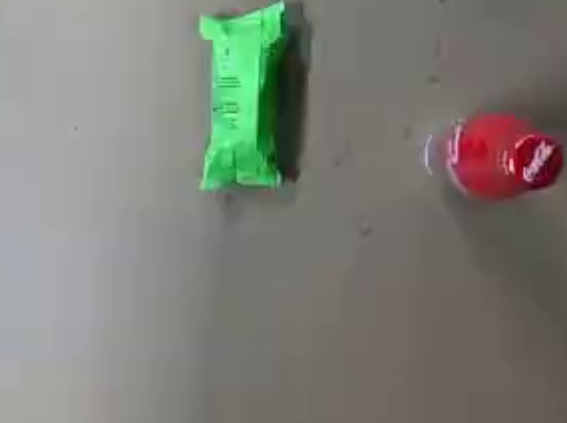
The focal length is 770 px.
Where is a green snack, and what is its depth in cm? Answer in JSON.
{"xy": [247, 42], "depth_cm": 50.9}
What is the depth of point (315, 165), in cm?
55.4
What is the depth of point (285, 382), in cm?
58.0
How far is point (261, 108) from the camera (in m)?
0.515
